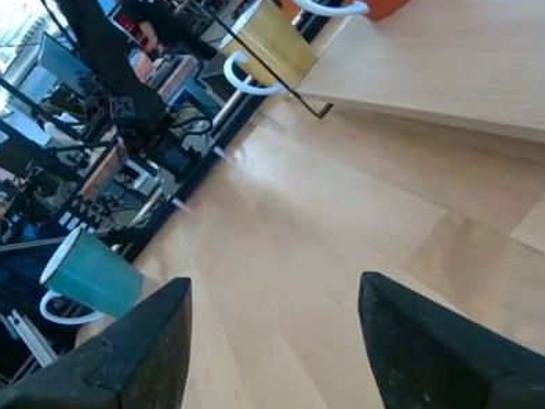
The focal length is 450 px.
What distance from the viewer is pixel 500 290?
0.234 meters

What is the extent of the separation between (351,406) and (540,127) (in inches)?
6.86

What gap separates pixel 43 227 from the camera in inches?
87.13

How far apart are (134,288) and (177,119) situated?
0.956 ft

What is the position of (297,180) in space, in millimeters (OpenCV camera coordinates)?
(25, -25, 479)

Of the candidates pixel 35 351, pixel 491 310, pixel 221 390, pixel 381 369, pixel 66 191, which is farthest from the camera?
pixel 66 191

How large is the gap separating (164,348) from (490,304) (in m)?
0.206

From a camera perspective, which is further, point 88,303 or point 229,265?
point 88,303

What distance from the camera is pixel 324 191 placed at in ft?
1.389

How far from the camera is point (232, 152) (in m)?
0.700

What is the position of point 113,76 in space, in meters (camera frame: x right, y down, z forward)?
(-0.227, -0.182, 0.630)

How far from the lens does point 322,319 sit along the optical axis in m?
0.317

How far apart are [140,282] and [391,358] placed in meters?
0.600

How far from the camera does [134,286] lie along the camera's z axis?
2.068 ft

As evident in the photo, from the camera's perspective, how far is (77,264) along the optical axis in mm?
578

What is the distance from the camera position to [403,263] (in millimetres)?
294

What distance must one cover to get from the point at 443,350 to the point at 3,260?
77.4cm

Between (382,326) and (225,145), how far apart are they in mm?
669

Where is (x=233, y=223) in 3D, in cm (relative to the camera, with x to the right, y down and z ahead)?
(-4.7, 2.3, 53.7)

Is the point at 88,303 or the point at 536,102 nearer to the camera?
the point at 536,102

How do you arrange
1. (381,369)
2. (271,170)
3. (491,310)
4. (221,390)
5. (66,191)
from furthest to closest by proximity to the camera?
(66,191) > (271,170) > (221,390) > (491,310) > (381,369)

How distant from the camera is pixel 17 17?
3.985 m

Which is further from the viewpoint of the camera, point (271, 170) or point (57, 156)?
point (57, 156)
